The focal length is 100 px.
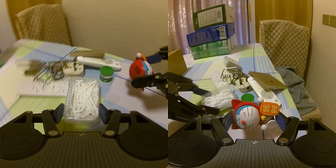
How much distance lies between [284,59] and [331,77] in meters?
0.405

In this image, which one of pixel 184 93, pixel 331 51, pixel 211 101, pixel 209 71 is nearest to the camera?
pixel 211 101

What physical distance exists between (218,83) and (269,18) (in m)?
0.626

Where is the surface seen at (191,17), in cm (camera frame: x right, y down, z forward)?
(-100.4, -112.3, 108.9)

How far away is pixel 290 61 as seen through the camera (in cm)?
74.2

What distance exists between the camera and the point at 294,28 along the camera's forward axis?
604mm

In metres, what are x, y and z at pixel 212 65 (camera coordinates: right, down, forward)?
(-0.200, -0.092, 0.454)

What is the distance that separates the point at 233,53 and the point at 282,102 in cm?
43.6

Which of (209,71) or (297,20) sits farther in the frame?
(297,20)

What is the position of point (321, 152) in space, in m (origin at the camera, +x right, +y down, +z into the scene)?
(0.041, 0.040, 0.035)

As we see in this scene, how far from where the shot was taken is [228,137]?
0.059m

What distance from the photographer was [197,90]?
21.5cm

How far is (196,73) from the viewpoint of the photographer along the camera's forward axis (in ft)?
1.341

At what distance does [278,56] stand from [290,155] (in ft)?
2.461

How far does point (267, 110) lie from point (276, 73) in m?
0.260

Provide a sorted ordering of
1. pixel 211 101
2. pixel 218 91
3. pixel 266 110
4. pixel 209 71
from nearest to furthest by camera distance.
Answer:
1. pixel 266 110
2. pixel 211 101
3. pixel 218 91
4. pixel 209 71

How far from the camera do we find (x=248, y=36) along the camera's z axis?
55.95 inches

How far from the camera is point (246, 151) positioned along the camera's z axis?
0.152 ft

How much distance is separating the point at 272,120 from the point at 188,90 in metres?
0.205

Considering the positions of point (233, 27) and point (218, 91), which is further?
point (233, 27)

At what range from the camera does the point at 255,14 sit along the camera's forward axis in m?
0.583

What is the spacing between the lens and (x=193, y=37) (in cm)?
46.7

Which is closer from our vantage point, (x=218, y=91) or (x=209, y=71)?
(x=218, y=91)
